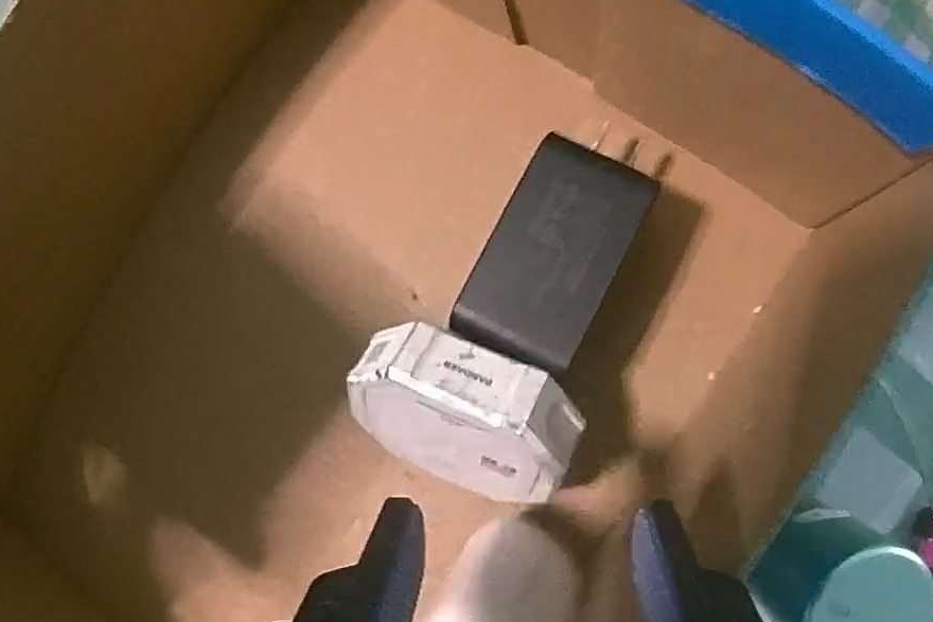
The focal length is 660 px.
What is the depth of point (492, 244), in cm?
17.9
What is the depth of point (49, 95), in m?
0.153
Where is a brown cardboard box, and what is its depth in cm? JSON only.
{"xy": [57, 264], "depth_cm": 19.9}
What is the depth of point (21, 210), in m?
0.169
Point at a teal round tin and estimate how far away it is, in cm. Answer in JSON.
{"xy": [874, 608], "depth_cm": 14.7}
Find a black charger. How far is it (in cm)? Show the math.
Location: (556, 253)
Edges: (503, 355), (604, 155)
Span in pixels = √((604 − 503)² + (355 − 155)²) = 224 px
Physical span ≈ 6.3 cm
Depth = focal length × physical span / span in pixels = 660 × 6.3 / 224 = 18.6 cm
